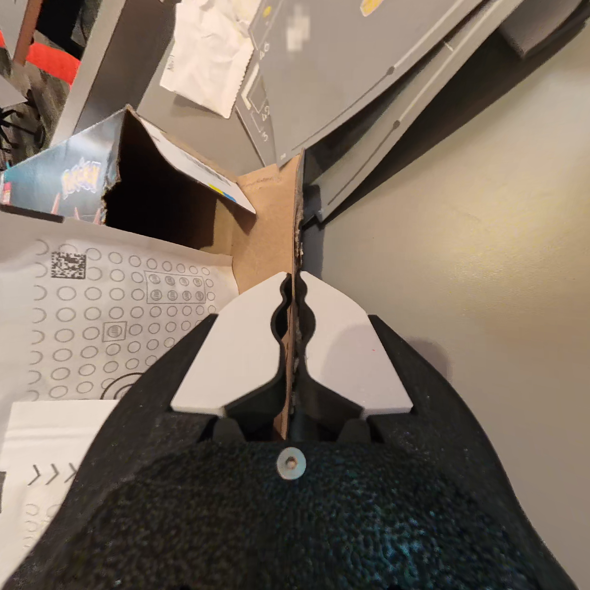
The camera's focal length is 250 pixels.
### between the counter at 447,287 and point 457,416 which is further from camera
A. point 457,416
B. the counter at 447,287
B.

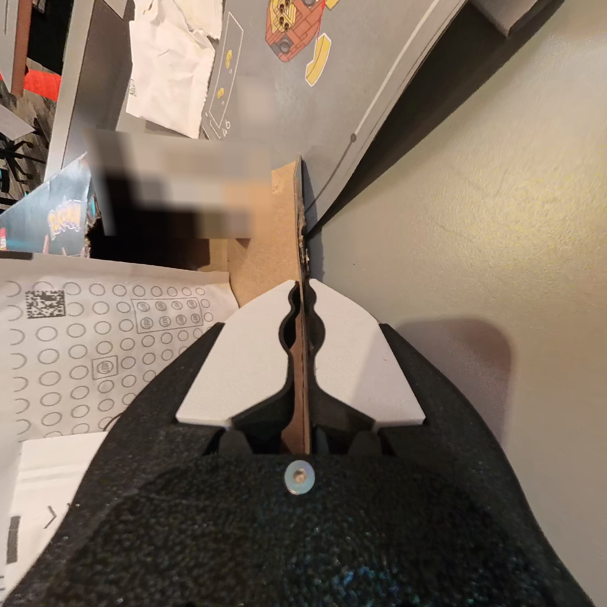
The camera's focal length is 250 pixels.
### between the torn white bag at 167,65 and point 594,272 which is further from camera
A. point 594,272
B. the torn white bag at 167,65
B.

